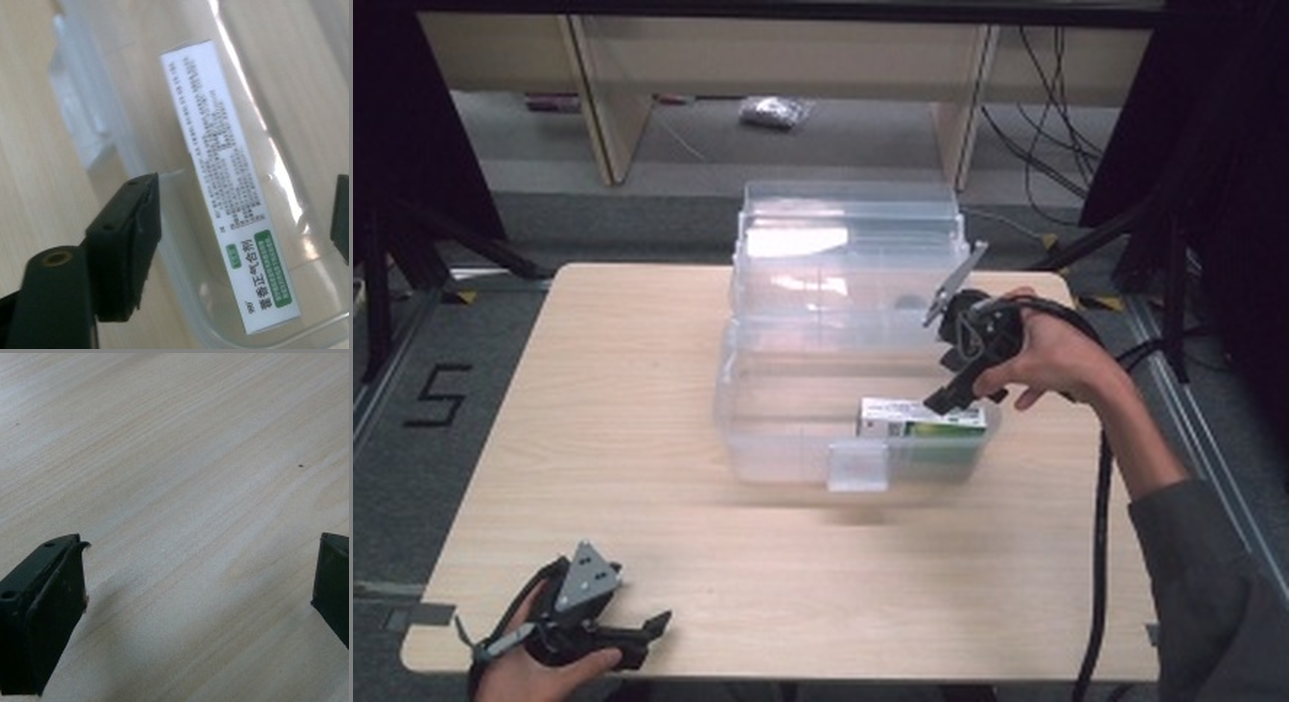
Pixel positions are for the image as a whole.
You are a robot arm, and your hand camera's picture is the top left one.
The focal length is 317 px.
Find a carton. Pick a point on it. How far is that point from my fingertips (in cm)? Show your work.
Where the fingertips would meet: pixel (242, 198), depth ≈ 11.2 cm
Carton: pixel (230, 189), depth ≈ 15.1 cm
Forward = object depth - fingertip depth = 15.1 - 11.2 = 3.9 cm
Right of the fingertips ≈ -0.3 cm
Down from the fingertips ≈ -0.1 cm
Straight-line distance = sqrt(forward^2 + right^2 + down^2) = sqrt(3.9^2 + (-0.3)^2 + (-0.1)^2) = 3.9 cm
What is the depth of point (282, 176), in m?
0.25
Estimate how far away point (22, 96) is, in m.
0.25
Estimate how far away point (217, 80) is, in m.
0.15
